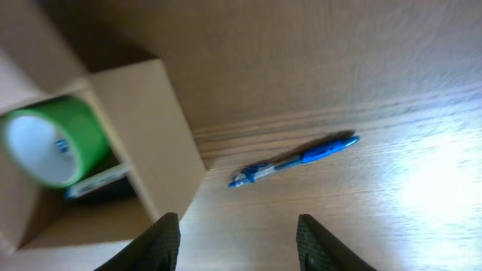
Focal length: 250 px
1. Trimming the image from the top edge downward, which of the green-rimmed tape roll at x=59, y=119 or the pen at x=261, y=169 stays visible longer?
the pen
2. I want to add a text label beside the green-rimmed tape roll at x=59, y=119 on its side facing the gripper. Should it go to the right or left of the green-rimmed tape roll at x=59, y=119?
right
3. If the green-rimmed tape roll at x=59, y=119 were pushed a little toward the left edge of the frame, would it get farther from the centre?
yes
